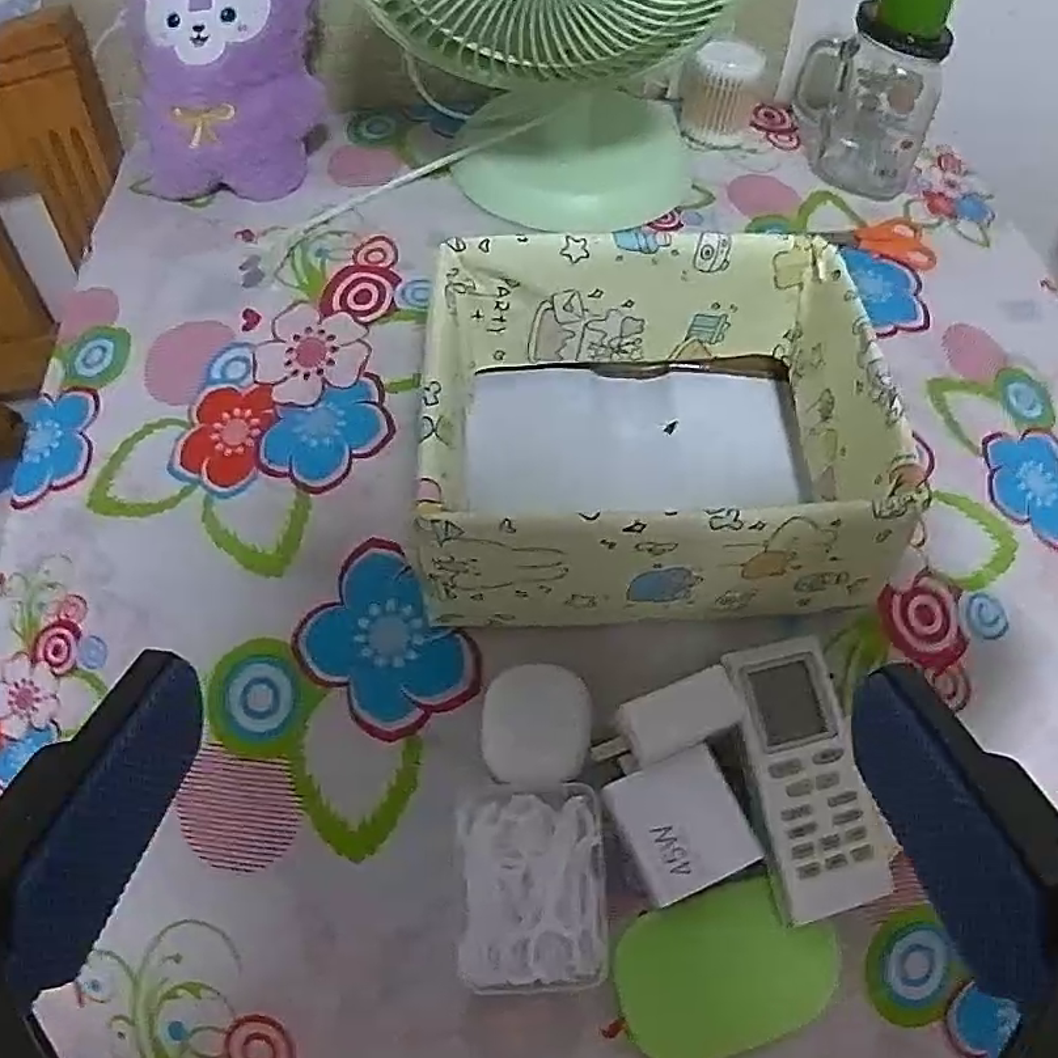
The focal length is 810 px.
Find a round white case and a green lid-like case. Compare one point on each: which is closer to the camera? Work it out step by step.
Round white case: pixel (537, 720), depth: about 31.8 cm
Green lid-like case: pixel (724, 977), depth: about 26.0 cm
Compare the depths: 26.0 < 31.8
Answer: green lid-like case
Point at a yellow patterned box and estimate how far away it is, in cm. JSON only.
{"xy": [665, 570], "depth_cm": 30.5}
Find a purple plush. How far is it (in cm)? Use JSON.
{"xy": [221, 41], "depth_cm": 45.5}
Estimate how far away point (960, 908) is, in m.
0.07
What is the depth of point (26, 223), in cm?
62.1
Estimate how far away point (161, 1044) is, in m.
0.24
